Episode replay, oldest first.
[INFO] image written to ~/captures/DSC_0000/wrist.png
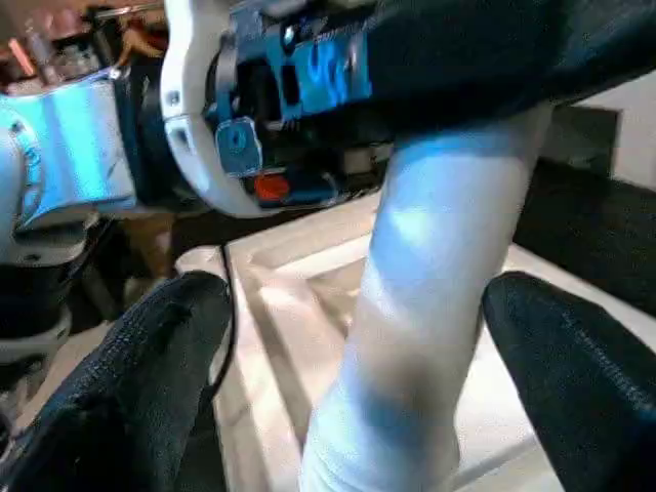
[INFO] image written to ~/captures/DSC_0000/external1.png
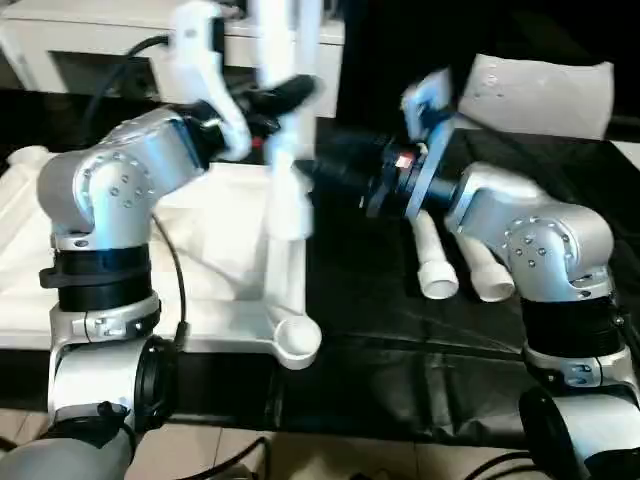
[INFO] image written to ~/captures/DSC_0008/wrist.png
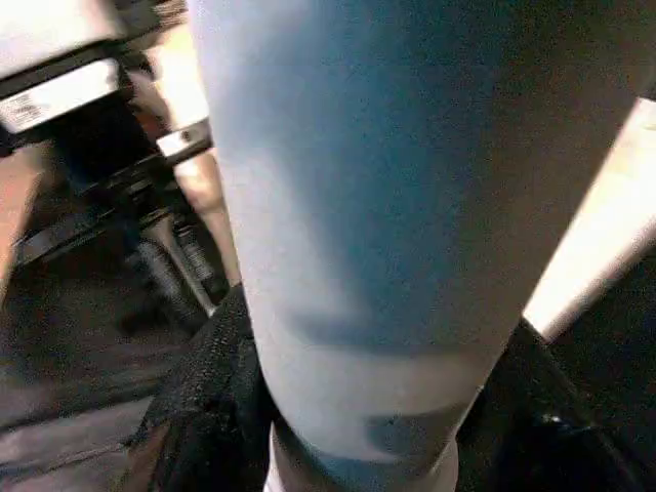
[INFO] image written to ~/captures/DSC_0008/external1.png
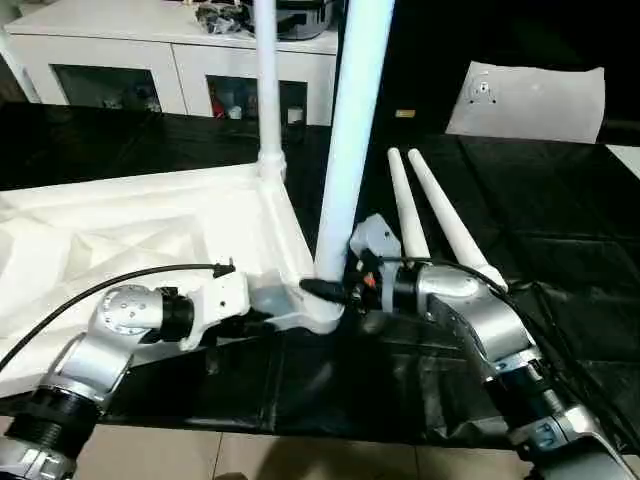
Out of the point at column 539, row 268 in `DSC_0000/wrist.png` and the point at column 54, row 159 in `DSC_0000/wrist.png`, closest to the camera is the point at column 54, row 159 in `DSC_0000/wrist.png`.
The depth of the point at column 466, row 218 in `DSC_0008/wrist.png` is 45 mm.
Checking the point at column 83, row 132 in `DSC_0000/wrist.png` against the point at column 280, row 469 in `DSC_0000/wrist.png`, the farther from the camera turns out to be the point at column 280, row 469 in `DSC_0000/wrist.png`.
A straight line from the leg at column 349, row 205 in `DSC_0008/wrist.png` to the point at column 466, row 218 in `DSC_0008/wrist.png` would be 13 mm long.
